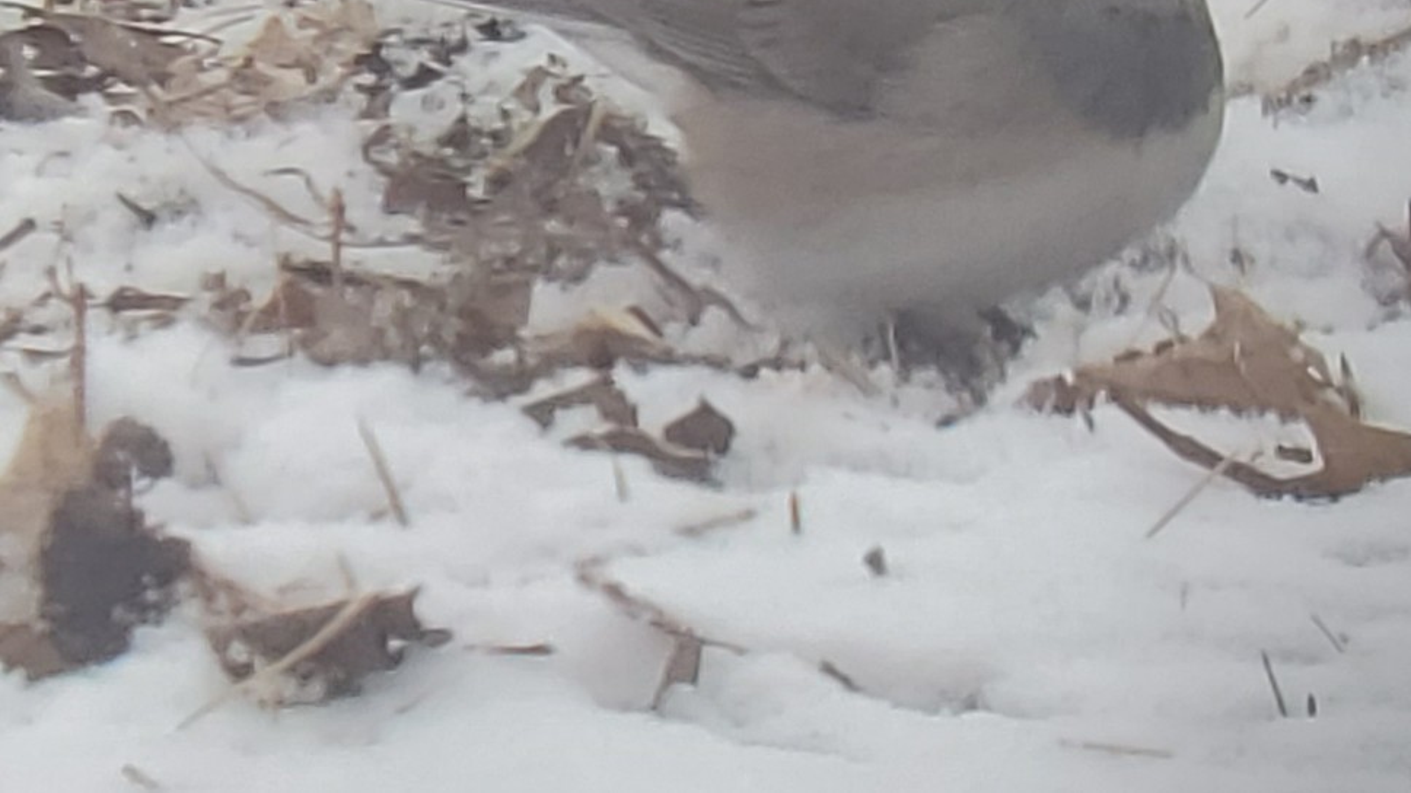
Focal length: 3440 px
**Question:** How far into the scene is the small stick near (384, 475), counting from the camera in centimeters? Round it. Return JSON.
**Answer:** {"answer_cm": 51}

**Question:** How far is the dark-eyed junco near (917, 77) from where the picture was taken in centimeters? Round it. Return JSON.
**Answer:** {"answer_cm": 53}

**Question:** Checking: how far is the ground debris near (1286, 392) from my camera right now in centimeters? Round it. Return JSON.
**Answer:** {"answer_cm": 52}

